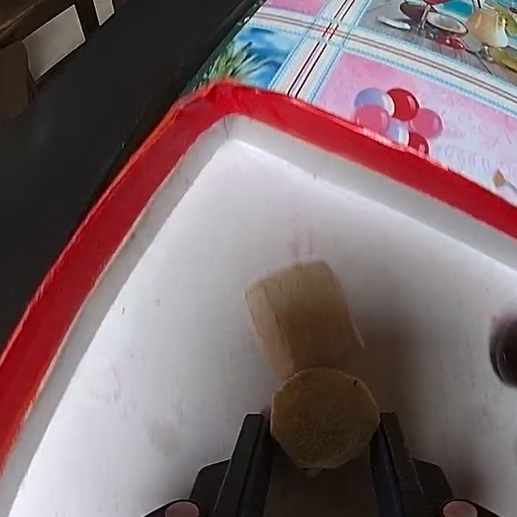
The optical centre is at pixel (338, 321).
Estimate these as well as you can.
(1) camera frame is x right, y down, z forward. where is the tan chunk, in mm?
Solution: (-5, 2, 118)
